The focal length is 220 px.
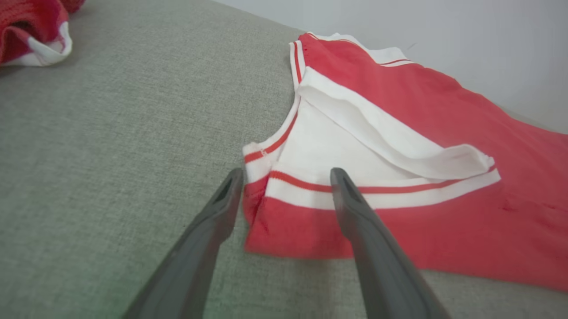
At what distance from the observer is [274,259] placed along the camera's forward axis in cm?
10.2

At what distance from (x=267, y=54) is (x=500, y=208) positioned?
229 mm

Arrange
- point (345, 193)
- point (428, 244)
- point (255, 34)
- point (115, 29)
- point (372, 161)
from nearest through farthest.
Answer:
1. point (345, 193)
2. point (428, 244)
3. point (372, 161)
4. point (115, 29)
5. point (255, 34)

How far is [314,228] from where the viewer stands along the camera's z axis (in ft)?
0.356

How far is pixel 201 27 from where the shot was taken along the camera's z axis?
206mm

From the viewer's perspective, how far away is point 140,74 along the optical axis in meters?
0.143

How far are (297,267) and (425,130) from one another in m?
0.162

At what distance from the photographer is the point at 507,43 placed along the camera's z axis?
0.427 m

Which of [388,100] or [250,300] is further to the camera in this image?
[388,100]

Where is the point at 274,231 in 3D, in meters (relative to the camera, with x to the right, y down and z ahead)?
(-0.004, 0.030, 0.104)

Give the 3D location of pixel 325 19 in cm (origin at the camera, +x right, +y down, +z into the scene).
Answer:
(8.3, -30.1, 42.4)

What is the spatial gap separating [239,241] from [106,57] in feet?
0.523

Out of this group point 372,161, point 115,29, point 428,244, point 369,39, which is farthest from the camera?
point 369,39

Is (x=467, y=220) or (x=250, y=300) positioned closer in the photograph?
(x=250, y=300)

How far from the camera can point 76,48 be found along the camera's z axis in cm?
14.4

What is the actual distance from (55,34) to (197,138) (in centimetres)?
11.7

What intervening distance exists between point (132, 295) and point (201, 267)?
1.68 inches

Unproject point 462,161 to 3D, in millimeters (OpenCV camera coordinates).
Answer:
(127, -5, 149)

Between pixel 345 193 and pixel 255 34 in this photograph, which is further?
pixel 255 34

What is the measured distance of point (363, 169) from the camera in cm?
14.3

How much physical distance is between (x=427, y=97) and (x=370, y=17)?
299mm

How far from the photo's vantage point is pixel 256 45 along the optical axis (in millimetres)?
212

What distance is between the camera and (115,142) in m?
0.111
